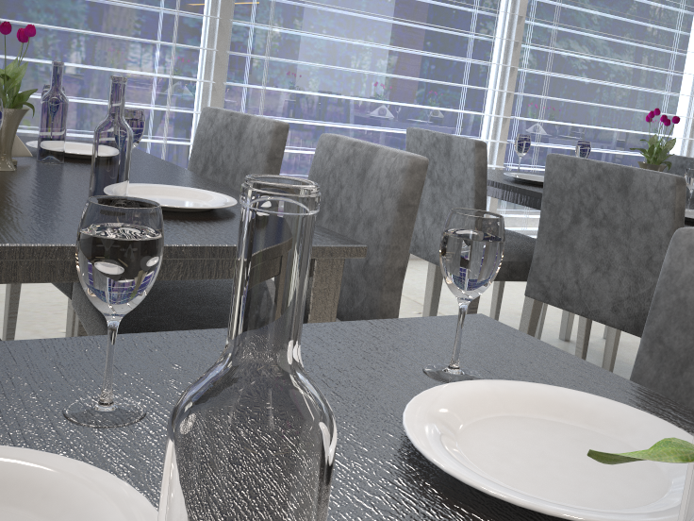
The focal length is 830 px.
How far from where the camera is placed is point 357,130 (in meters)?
4.22

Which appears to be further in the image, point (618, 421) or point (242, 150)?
point (242, 150)

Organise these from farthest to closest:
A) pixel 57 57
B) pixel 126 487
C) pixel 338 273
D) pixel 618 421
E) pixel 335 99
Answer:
pixel 335 99 → pixel 57 57 → pixel 338 273 → pixel 618 421 → pixel 126 487

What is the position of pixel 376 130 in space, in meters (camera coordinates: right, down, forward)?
(0.15, -0.65, 4.14)

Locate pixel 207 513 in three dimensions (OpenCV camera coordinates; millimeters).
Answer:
(-39, 71, 241)

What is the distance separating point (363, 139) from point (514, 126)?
1037mm

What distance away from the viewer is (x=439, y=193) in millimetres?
2376

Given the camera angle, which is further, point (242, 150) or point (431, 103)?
point (431, 103)

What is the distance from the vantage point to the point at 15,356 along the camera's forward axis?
2.07 feet

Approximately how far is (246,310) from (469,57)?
4.44 m

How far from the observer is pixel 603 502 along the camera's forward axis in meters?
0.51

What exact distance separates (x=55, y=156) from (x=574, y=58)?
154 inches

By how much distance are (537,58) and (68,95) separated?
2646 mm

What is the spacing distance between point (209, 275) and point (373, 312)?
363 millimetres

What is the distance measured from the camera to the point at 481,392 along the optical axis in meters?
0.64

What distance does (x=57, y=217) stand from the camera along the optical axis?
1147mm

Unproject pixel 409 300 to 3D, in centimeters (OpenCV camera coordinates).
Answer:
(26, 17, 353)

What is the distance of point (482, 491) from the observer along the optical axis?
48cm

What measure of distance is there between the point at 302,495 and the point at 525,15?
4614mm

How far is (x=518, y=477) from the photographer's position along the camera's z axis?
20.8 inches

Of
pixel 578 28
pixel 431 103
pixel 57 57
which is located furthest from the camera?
pixel 578 28

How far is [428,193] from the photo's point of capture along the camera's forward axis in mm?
2431

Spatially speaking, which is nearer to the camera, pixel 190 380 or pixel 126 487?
pixel 126 487
